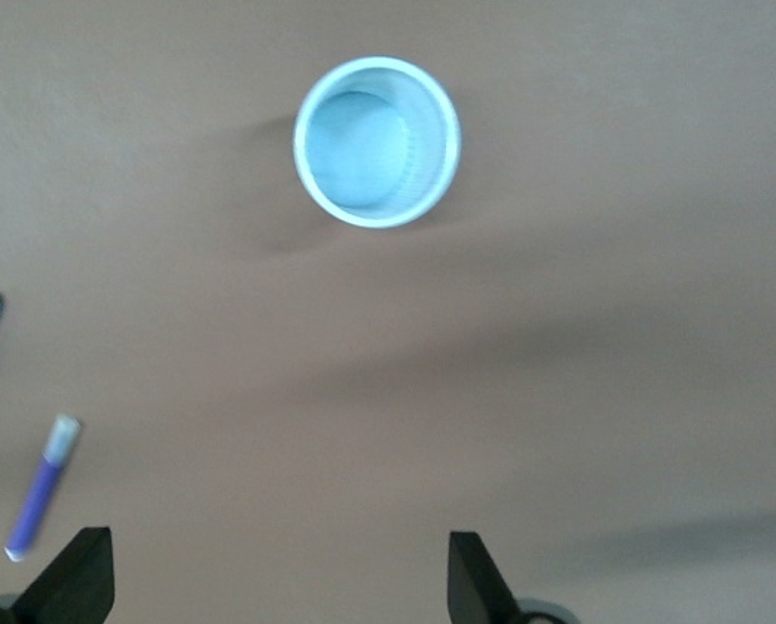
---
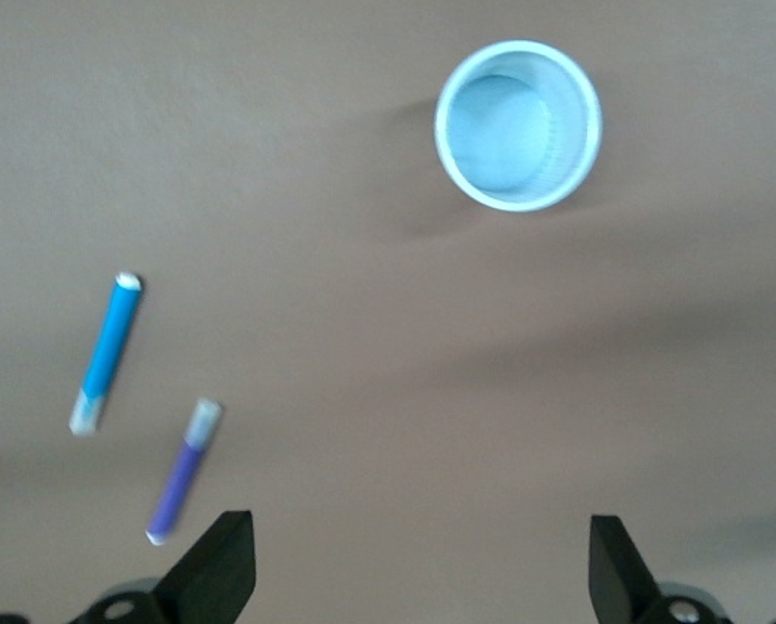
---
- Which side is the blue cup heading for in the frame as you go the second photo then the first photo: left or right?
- left
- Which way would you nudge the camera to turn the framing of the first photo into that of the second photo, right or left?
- left
